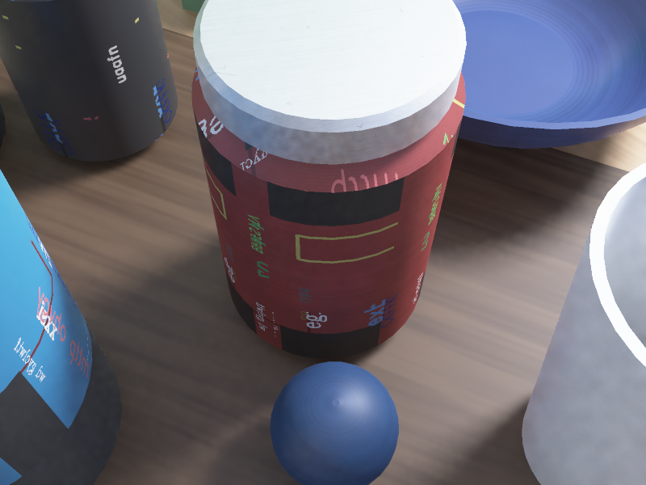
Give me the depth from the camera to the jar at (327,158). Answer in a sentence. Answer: The camera is 16.9 cm from the jar at (327,158).
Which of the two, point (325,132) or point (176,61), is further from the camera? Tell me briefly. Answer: Looks like point (176,61).
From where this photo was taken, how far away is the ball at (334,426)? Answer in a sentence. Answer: It's roughly 20.7 cm from the lens.
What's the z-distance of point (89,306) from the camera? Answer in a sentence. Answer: It's 27.2 cm away.
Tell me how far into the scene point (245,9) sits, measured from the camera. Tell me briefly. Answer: About 18.1 cm.
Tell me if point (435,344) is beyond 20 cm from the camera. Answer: Yes
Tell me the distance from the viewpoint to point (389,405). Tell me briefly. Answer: 21.9 cm from the camera.
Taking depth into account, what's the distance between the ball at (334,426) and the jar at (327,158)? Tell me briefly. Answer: Close to 8.1 cm.
